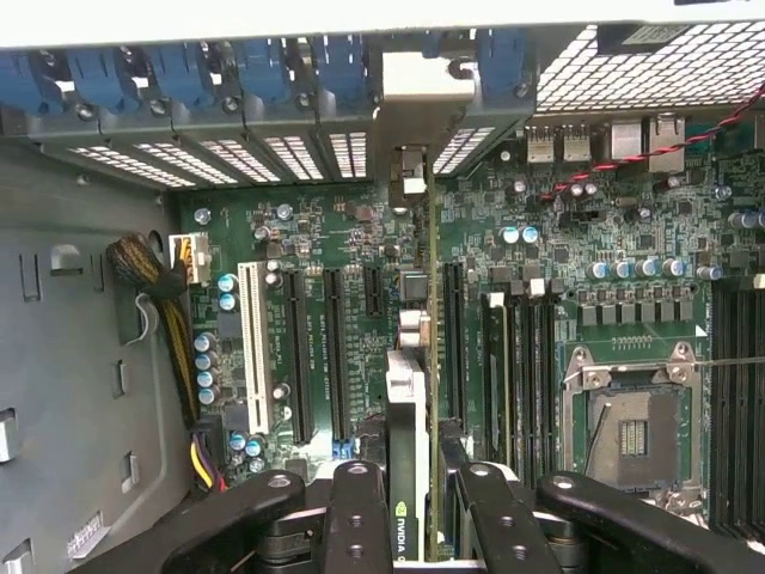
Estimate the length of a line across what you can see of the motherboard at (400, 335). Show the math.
True size ≈ 27.5 cm
Edge pixels: (194, 345), (715, 320)
Size in pixels = √((715 − 194)² + (345 − 320)²) = 522 px
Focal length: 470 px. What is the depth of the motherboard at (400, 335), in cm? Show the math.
Depth = focal length × true size / size in pixels = 470 × 27.5 / 522 = 24.8 cm
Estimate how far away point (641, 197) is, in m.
0.245
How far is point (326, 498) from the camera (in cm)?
10.4
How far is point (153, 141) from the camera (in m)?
0.141
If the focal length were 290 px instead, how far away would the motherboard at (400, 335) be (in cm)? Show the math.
Depth = focal length × true size / size in pixels = 290 × 27.5 / 522 = 15.3 cm
